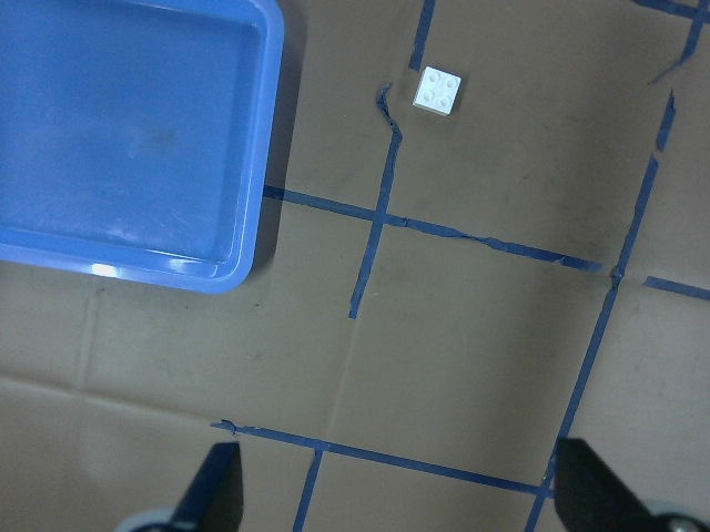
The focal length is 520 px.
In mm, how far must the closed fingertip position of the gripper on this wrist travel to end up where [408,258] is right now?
338

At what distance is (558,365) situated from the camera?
1.679 ft

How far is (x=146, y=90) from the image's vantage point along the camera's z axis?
45.8 cm

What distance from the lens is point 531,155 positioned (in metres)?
0.47

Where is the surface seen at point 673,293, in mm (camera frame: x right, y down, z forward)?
(307, 26, 500)

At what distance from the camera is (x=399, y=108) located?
464 millimetres

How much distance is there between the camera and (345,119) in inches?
18.32

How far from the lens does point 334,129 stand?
467 millimetres

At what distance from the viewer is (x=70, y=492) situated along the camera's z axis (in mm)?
533

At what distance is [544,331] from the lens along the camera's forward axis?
50.5 centimetres

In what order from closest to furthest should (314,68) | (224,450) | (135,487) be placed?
(224,450) → (314,68) → (135,487)

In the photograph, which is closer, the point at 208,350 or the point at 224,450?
the point at 224,450

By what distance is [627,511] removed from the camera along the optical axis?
110mm

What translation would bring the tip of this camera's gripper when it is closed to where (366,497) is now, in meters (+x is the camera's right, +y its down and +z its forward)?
(-0.002, 0.183, 0.376)

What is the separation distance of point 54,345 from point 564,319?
498 millimetres

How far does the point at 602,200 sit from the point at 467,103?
15.6 cm

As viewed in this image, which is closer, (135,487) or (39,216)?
(39,216)

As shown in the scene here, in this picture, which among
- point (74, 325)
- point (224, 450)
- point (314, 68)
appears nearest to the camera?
point (224, 450)

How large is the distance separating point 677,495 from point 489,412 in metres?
0.23

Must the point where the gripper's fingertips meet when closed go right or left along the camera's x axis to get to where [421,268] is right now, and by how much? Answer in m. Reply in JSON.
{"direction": "right", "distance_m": 0.049}

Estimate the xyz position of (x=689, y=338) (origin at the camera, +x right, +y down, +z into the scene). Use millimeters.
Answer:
(328, 72, 509)

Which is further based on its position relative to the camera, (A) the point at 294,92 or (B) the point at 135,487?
(B) the point at 135,487

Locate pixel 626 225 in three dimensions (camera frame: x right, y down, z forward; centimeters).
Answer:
(25.4, -3.8, 48.7)

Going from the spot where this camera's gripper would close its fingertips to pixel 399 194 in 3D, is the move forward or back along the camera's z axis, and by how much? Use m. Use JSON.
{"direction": "forward", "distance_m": 0.319}

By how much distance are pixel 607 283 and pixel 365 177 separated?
25.4 cm

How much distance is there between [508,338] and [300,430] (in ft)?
0.75

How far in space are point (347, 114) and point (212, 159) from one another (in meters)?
0.13
